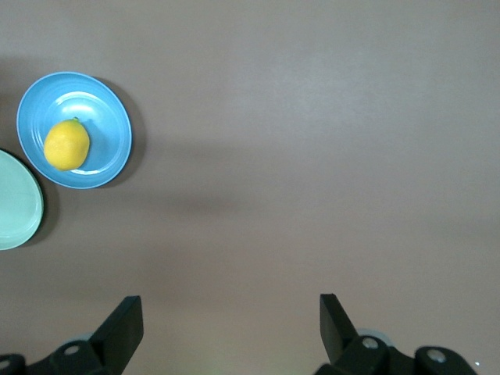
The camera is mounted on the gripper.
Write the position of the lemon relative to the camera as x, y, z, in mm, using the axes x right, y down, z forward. (-304, -73, 492)
